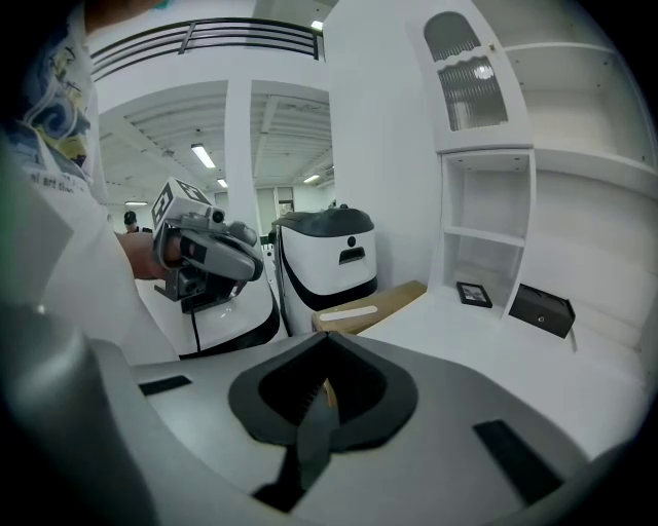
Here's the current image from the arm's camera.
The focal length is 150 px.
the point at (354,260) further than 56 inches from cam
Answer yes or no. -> no
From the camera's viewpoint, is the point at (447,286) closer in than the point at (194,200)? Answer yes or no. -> no
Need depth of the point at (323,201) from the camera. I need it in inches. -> The distance between the lens and the point at (323,201) is 165.9 inches.
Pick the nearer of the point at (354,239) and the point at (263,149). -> Weighing the point at (354,239) against the point at (263,149) for camera distance, the nearer is the point at (354,239).
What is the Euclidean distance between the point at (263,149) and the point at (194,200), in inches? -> A string stretched from the point at (263,149) to the point at (194,200) would measure 139.5 inches.
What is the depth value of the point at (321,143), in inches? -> From the viewpoint of this photo, the point at (321,143) is 115.0 inches away.
